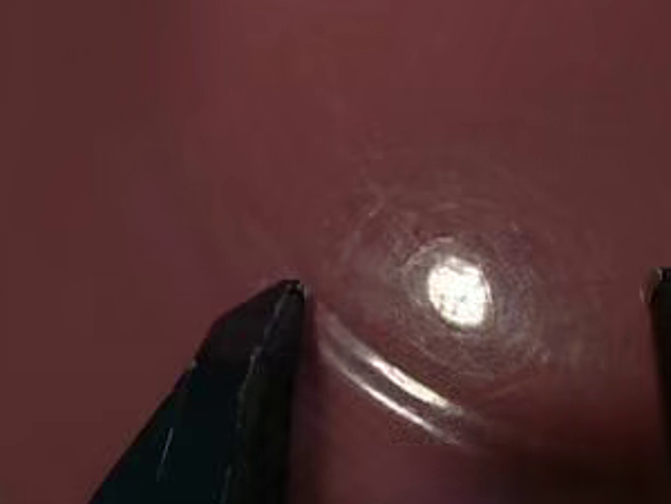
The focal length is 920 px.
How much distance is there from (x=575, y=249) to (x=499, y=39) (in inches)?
1.18

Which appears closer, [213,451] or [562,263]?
[213,451]

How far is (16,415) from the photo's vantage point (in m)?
0.096

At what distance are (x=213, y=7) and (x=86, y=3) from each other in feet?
0.054

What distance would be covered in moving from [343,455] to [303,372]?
1.1 cm

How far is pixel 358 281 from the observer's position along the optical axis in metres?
0.112

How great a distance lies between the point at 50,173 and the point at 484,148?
0.053m

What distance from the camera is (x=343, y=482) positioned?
102 mm

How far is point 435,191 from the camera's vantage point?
0.114m

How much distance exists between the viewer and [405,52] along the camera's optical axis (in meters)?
0.119

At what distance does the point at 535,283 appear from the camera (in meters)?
0.109

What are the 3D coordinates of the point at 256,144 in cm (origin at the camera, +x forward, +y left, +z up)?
(11.8, 1.0, 1.4)

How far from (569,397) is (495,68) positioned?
0.140 ft

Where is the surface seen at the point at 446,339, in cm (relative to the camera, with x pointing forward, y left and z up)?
(10.8, -1.3, -1.0)

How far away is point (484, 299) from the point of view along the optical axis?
10.9 centimetres

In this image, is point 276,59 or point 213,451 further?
point 276,59

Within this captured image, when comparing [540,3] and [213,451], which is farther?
[540,3]

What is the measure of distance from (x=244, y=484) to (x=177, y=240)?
0.128 feet

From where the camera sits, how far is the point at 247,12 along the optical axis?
123 mm

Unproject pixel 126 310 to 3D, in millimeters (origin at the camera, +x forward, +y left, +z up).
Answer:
(106, 24, -6)

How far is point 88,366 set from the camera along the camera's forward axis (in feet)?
0.332
